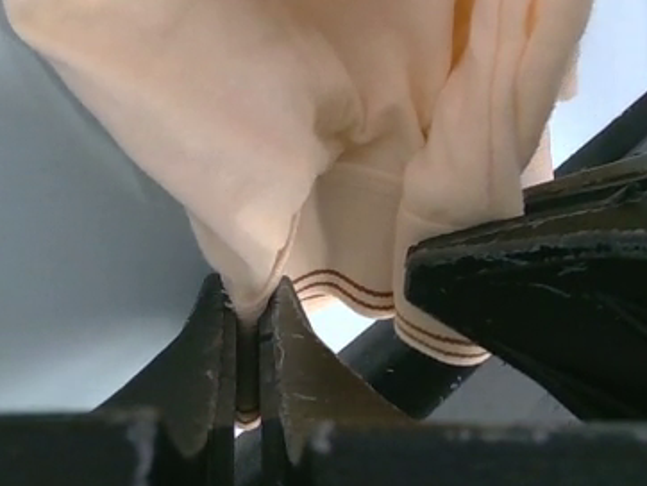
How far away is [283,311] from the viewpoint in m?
0.12

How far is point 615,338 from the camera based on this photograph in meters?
0.11

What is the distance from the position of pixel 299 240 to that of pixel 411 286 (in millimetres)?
28

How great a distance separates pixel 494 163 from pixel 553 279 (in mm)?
23

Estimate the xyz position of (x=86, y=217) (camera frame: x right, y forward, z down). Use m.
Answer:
(-0.045, 0.129, -0.005)

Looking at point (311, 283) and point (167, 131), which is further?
point (311, 283)

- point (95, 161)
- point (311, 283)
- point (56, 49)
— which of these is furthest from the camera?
point (311, 283)

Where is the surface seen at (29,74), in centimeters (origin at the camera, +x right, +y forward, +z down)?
(-5.0, 11.4, -2.9)

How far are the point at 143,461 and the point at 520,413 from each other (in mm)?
235

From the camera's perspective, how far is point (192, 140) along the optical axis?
116 millimetres

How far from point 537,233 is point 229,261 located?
5.3cm

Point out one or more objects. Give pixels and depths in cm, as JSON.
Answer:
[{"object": "cream underwear", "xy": [254, 25], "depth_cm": 12.6}]

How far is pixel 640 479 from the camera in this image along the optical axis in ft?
0.11

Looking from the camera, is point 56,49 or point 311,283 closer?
point 56,49

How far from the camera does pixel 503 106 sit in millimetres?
117

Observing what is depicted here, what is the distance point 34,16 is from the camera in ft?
0.34

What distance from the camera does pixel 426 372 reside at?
0.726 ft

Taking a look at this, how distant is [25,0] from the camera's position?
0.10 m
